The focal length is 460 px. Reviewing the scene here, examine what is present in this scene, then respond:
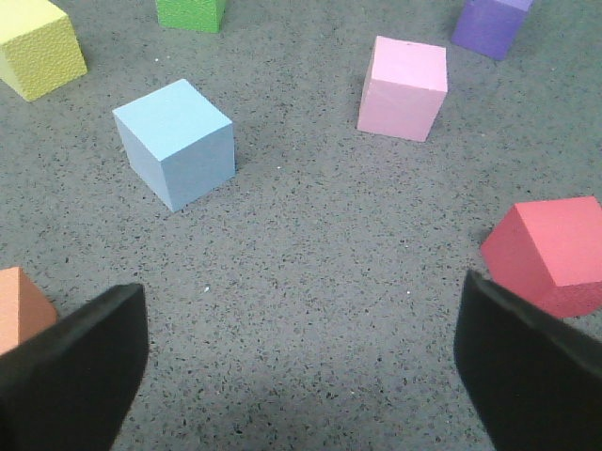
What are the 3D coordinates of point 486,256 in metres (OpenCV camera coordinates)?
(0.139, 0.039, 0.347)

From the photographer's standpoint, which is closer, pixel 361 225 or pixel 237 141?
pixel 361 225

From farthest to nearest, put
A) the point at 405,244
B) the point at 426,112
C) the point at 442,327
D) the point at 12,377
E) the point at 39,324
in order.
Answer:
the point at 426,112, the point at 405,244, the point at 442,327, the point at 39,324, the point at 12,377

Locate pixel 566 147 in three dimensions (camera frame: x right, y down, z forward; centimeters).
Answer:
(24.6, -5.3, 43.1)

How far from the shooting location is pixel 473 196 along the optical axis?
387 millimetres

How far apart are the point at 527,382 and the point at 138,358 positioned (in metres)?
0.074

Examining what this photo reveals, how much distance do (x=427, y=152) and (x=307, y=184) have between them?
11.7 centimetres

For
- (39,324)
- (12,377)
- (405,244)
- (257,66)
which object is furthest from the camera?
(257,66)

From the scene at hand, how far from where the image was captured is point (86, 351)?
0.077 metres

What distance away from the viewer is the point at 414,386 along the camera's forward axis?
0.956 ft

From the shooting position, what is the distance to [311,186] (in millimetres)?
378

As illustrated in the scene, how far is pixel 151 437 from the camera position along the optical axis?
0.262m

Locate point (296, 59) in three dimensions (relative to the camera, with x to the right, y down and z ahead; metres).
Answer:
(-0.005, -0.148, 0.473)

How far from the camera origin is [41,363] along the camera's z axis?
67 millimetres

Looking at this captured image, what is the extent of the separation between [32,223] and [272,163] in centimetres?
18.4

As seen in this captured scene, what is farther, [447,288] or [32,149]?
[32,149]

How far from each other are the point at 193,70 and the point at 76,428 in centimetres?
41.5

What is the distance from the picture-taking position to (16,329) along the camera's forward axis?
231mm

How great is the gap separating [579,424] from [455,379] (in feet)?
0.818

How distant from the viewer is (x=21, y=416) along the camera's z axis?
62mm

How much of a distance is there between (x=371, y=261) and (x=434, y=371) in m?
0.085

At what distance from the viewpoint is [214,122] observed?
32.7 cm
